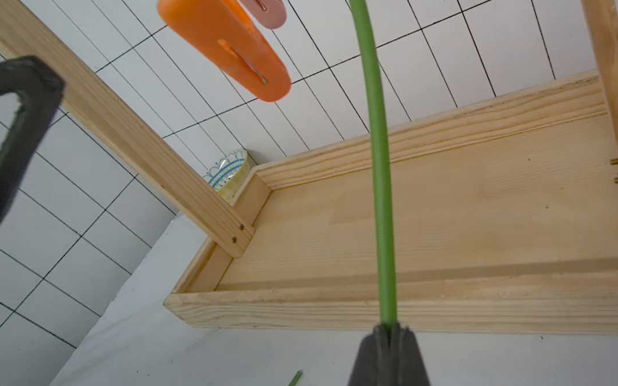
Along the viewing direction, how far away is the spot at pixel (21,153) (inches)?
7.3 in
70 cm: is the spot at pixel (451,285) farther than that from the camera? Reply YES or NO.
NO
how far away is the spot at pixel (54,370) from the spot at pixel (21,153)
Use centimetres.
74.6 cm
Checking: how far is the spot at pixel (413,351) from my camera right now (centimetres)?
8.6 cm
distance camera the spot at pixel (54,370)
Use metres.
0.805 m
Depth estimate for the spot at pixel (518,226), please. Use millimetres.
347 mm
